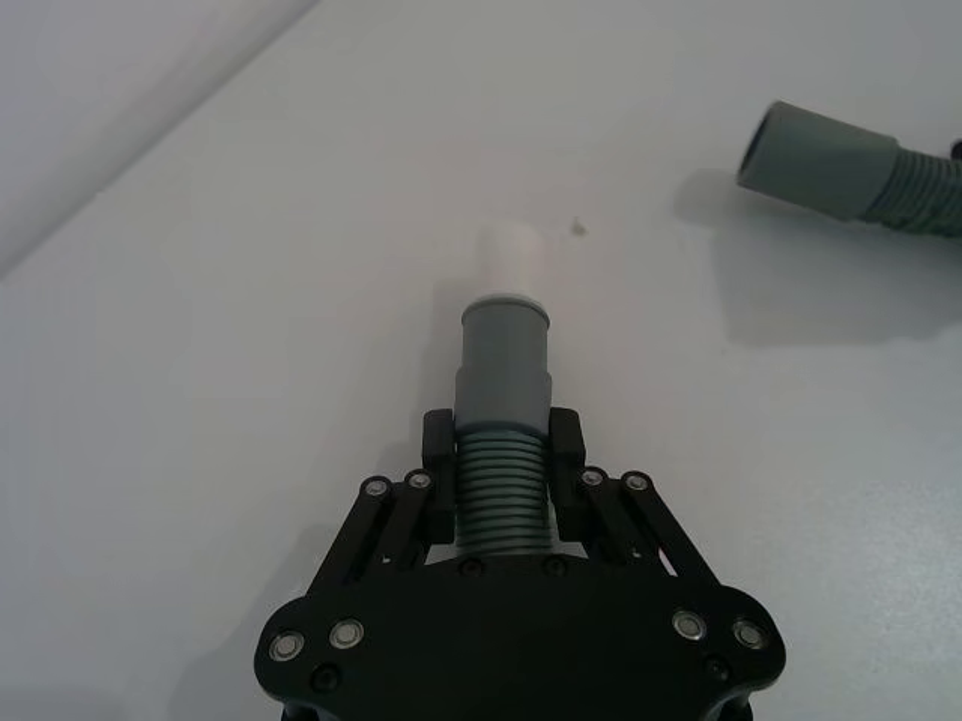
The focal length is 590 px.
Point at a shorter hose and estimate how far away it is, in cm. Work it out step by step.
Pixel: (504, 359)
Opposite edges: (456, 424), (547, 424)
Size in the image = 547 - 456 = 91 px
True size ≈ 2.4 cm
Depth = focal length * true size / size in the image = 590 * 2.4 / 91 = 15.6 cm
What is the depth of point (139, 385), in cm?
16.6
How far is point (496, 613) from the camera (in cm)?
10.3
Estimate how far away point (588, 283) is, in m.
0.196
